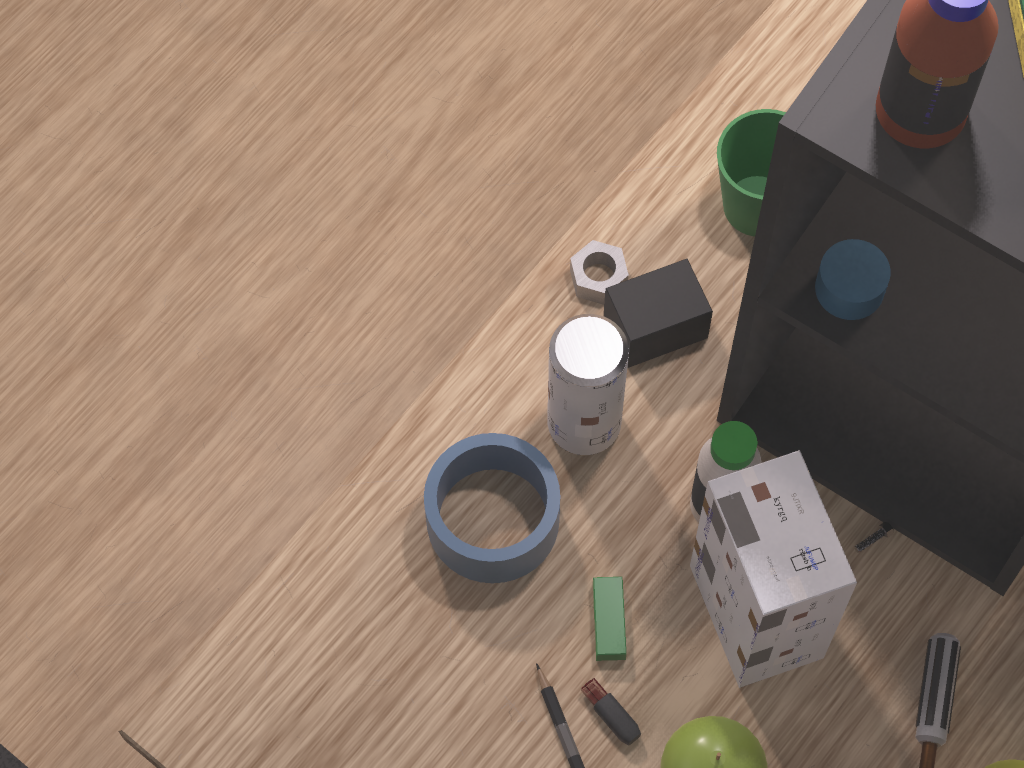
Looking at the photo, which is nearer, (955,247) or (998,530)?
(955,247)

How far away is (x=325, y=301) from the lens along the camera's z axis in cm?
254.2

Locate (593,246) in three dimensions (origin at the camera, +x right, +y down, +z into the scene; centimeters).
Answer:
(6.0, -10.1, 163.5)

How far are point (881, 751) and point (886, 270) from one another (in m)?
0.34

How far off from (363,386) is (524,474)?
0.94m

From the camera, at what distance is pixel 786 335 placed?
1599 mm

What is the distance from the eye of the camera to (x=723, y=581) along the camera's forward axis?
4.785 ft

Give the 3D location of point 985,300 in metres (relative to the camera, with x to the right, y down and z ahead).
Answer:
(0.296, -0.052, 1.396)

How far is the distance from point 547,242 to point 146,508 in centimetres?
54.8

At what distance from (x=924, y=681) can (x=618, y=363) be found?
302mm

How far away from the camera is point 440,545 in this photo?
1.53m

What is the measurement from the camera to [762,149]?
5.404ft

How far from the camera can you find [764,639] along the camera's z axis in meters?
1.43

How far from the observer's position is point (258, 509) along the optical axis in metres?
2.44

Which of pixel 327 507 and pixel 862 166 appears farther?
pixel 327 507

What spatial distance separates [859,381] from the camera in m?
1.60

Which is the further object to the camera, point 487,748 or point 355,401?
point 355,401

